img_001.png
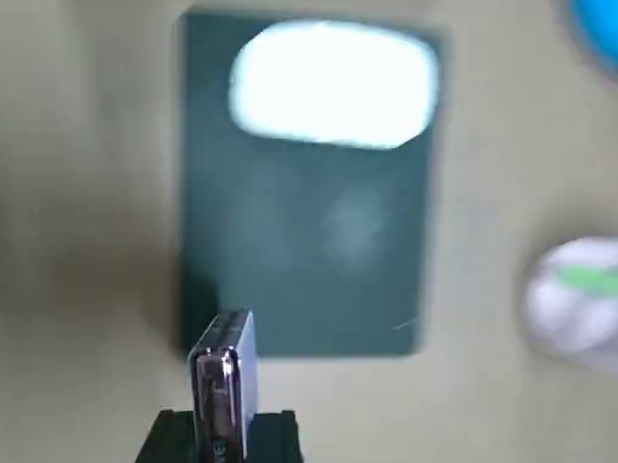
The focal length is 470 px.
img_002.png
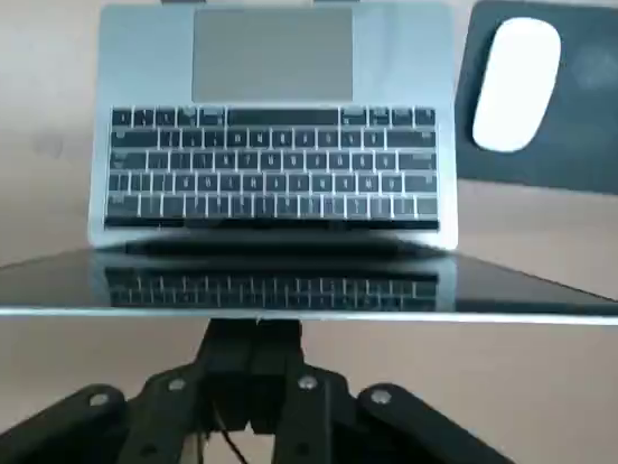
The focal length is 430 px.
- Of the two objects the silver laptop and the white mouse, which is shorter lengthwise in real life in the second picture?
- The white mouse.
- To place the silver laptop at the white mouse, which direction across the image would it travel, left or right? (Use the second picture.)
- Right.
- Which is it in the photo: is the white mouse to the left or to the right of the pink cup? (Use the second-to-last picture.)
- Left.
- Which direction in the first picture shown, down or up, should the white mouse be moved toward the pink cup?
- Down.
